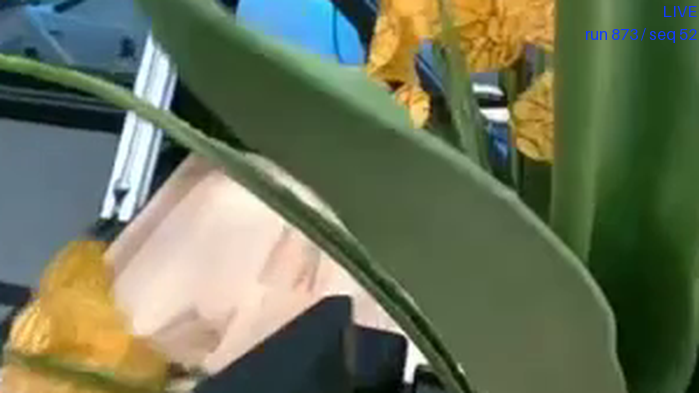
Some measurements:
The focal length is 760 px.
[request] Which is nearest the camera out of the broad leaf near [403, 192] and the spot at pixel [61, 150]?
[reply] The nearer one is the broad leaf near [403, 192].
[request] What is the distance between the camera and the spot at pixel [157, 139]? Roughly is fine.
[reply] Close to 55 cm.
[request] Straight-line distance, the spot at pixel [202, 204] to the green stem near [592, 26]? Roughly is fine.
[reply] Looks like 49 cm.
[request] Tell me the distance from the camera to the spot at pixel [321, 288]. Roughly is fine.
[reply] It's roughly 47 cm from the lens.
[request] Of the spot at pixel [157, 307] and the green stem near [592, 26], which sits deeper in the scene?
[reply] That would be the spot at pixel [157, 307].
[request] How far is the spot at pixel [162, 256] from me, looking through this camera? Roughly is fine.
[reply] About 49 cm from the camera.
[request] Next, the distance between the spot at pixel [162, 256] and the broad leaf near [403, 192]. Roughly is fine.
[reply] Estimated: 45 cm.
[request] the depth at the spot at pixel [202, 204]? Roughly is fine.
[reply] Its depth is about 55 cm.
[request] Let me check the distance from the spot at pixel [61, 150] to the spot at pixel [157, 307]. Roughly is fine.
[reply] Best guess: 21 cm.
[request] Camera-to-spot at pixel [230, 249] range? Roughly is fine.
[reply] 50 cm from the camera.
